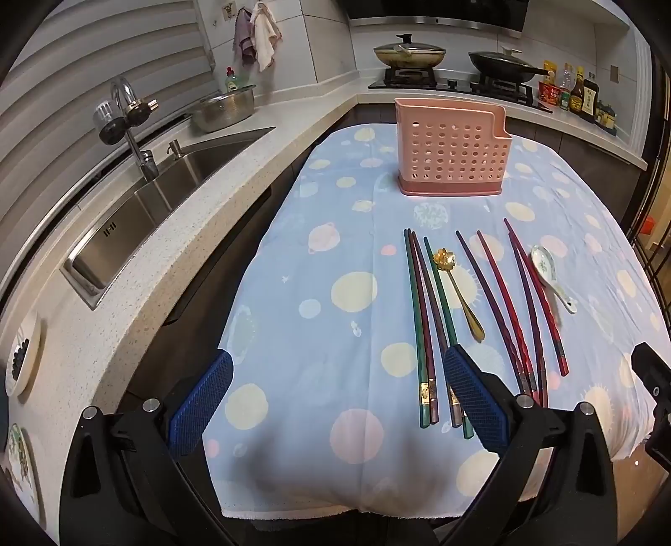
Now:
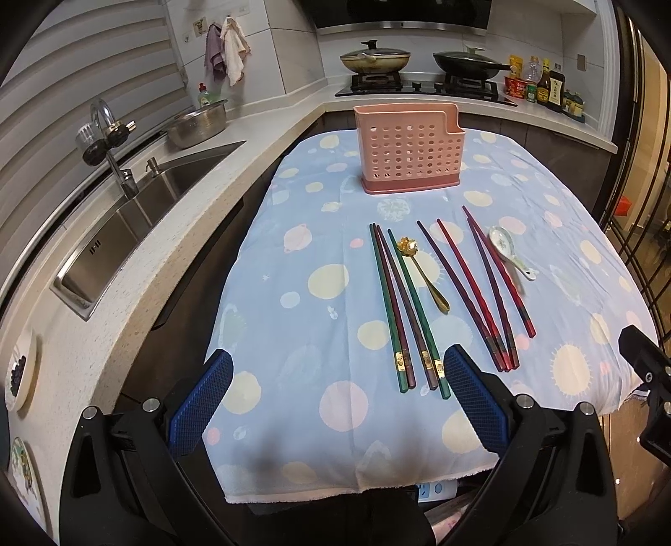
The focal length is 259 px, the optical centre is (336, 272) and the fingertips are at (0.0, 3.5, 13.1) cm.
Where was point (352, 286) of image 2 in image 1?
[380, 300]
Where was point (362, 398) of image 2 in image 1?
[378, 430]
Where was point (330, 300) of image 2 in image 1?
[354, 314]
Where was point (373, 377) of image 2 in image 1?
[392, 407]
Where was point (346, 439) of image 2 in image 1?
[354, 473]
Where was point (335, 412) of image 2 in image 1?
[347, 442]
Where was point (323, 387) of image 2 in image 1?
[337, 413]
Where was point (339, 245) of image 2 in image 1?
[368, 250]
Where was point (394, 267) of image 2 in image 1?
[428, 281]
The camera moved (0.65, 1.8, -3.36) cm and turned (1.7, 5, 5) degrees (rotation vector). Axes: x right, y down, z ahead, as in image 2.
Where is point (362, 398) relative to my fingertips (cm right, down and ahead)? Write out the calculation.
In image 1: (378, 430)
Lens distortion: too large to triangulate
Depth by eye ~ 21.9 cm
Right of the camera ~ 2.5 cm
Down from the camera ~ 11.7 cm
Offset = (right, down, depth) - fingertips = (2.5, 11.7, 21.9) - (0.0, 3.5, 13.1) = (2.5, 8.2, 8.8) cm
Between the fingers? no
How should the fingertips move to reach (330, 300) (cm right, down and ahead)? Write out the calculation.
In image 1: (354, 314)
Lens distortion: small
Corrected for the turn = (354, 314) rotated by (-1.7, -5, -5) degrees = (335, 321)
Disparity in y = 321 - 300 = 21 px
Pixels from centre = 321 - 272 = 49 px
Depth = (focal length * move down - pixels from centre * move ahead) / disparity = (259 * 1.8 - 49 * (-3.36)) / 21 = (466.2 - (-164.64)) / 21 = 630.84 / 21 = 30.0 cm
Right of the camera = (x - centre x) * depth / focal length = (330 - 336) * 30.0 / 259 = -0.7 cm
Down from the camera = (y - centre y) * depth / focal length = (300 - 272) * 30.0 / 259 = 3.2 cm
Offset = (right, down, depth) - fingertips = (-0.7, 3.2, 30.0) - (0.0, 3.5, 13.1) = (-0.7, -0.3, 16.9) cm
Between the fingers? no
